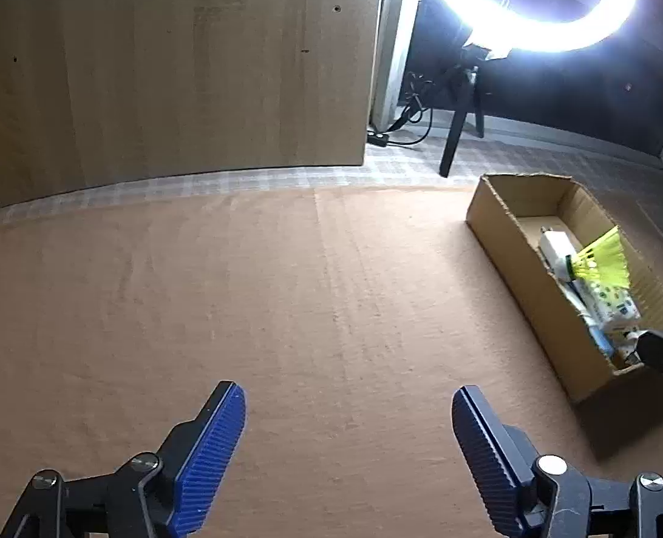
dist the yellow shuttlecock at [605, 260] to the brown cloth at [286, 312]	30.1 cm
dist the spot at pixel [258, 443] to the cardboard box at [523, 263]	28.3 cm
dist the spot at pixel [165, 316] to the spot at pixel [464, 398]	27.8 cm
